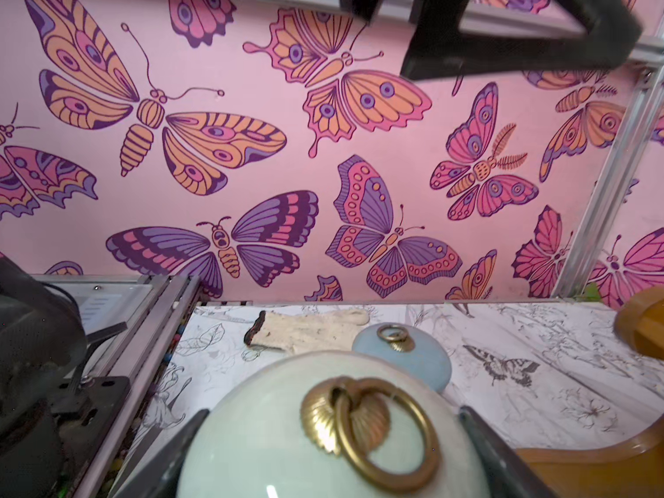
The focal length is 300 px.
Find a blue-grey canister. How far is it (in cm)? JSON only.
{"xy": [416, 364], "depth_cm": 22.5}
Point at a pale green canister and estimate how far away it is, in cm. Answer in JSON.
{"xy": [284, 454], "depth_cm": 6.3}
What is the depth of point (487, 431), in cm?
8.0
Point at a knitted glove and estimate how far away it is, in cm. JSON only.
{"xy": [307, 330], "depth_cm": 37.9}
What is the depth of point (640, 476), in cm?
22.8
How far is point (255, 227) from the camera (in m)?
0.48
